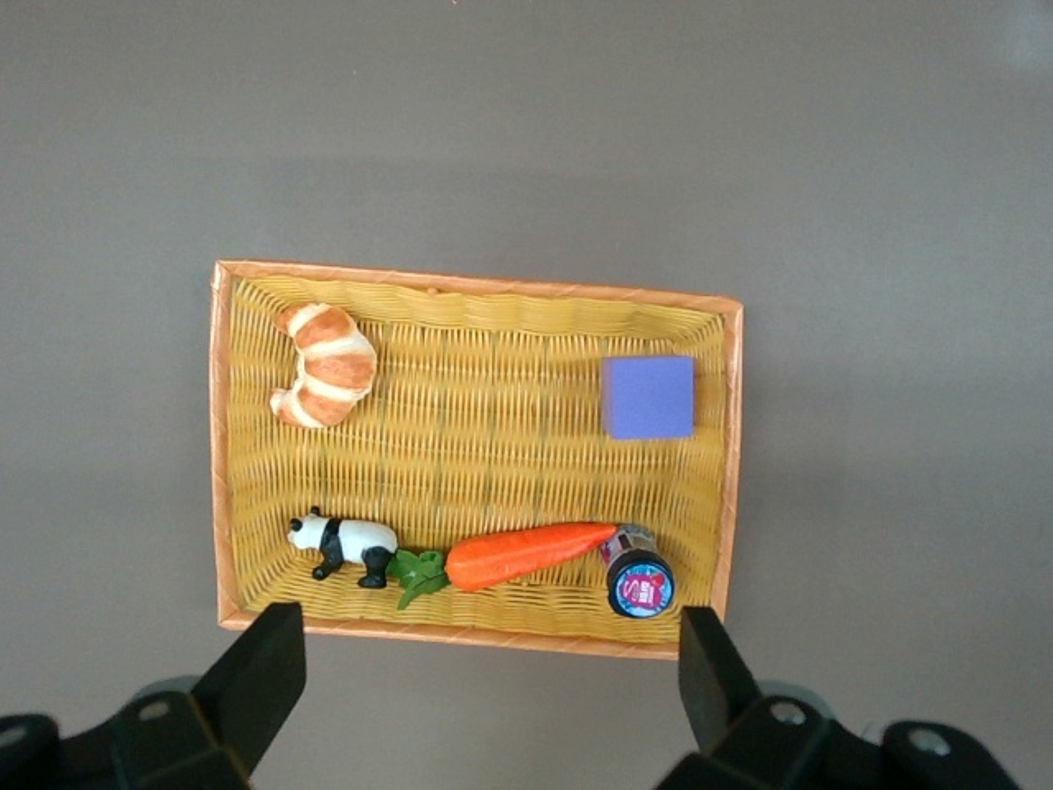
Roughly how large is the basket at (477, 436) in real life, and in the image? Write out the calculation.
Real span ≈ 39.7 cm
Opposite edges: (213, 442), (736, 479)
Span in the image = √((736 - 213)² + (479 - 442)²) = 524 px
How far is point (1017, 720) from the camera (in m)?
0.573
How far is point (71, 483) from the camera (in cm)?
54.4
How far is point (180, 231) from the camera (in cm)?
52.5
